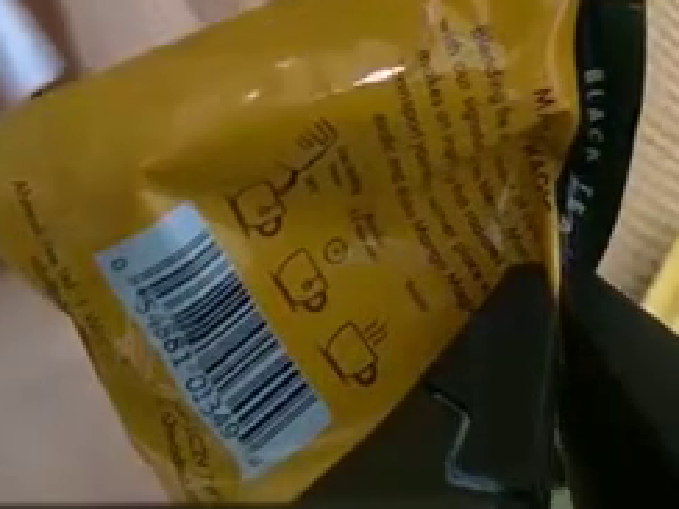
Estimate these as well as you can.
If I'm looking through this camera, how far away is point x=301, y=390?
=> Approximately 11.2 centimeters
If you measured straight from the yellow tea sachet near x=307, y=265 to point x=301, y=390 with a ruler, what would you get?
=> Approximately 1.5 centimeters
What depth would a depth sensor at the camera report for the yellow tea sachet near x=307, y=265?
=> Approximately 10.8 centimeters
